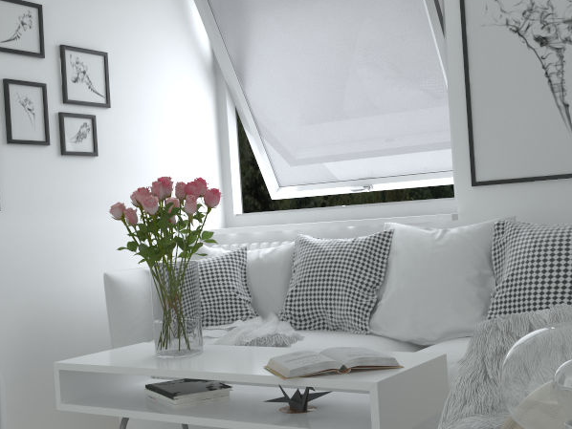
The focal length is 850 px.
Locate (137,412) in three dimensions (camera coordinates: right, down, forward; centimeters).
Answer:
(-46, 61, 260)

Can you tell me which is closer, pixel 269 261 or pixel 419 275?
pixel 419 275

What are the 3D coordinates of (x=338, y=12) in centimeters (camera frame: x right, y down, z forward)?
(26, -100, 425)

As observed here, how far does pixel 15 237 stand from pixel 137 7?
1414 millimetres

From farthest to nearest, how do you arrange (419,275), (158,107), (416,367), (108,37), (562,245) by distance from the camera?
(158,107) > (108,37) > (419,275) > (562,245) > (416,367)

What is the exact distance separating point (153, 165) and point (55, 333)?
104 cm

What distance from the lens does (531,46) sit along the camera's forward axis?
3.68 meters

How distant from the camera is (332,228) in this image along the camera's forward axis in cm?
425

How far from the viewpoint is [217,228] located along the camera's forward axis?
472 cm

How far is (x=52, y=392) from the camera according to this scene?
365cm

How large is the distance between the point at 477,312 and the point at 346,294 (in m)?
0.56

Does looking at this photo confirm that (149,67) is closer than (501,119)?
No

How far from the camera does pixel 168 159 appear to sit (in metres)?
4.41

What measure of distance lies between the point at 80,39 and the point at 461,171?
6.09 feet

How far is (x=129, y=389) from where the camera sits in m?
2.98

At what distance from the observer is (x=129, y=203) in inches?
163

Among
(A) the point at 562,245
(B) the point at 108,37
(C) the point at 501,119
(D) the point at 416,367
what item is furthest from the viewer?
(B) the point at 108,37

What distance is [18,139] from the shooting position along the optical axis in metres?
3.58

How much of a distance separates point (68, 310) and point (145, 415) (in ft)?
4.30

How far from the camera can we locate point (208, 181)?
4671 millimetres

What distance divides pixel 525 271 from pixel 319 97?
1791mm

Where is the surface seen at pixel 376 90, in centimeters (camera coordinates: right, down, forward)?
(46, -64, 440)

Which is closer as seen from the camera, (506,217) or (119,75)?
(506,217)
